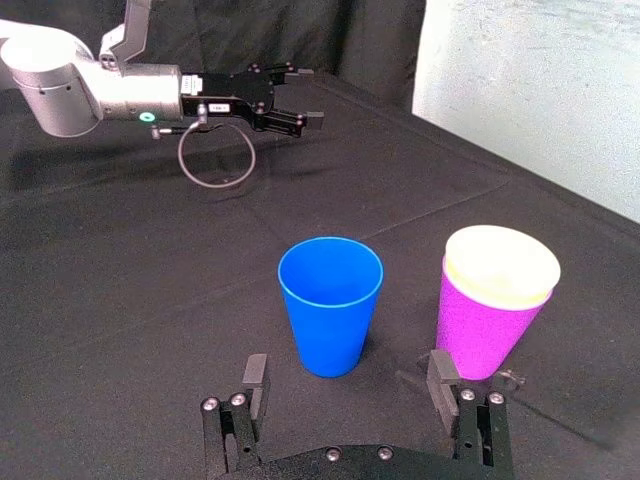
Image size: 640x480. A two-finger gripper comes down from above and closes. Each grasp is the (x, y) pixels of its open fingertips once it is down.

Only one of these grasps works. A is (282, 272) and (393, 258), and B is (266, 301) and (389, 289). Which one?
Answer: B

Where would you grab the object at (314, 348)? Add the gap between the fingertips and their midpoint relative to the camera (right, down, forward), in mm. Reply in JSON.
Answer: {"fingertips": [[264, 301], [395, 304]], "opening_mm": 85, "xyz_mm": [4, 37, 256]}

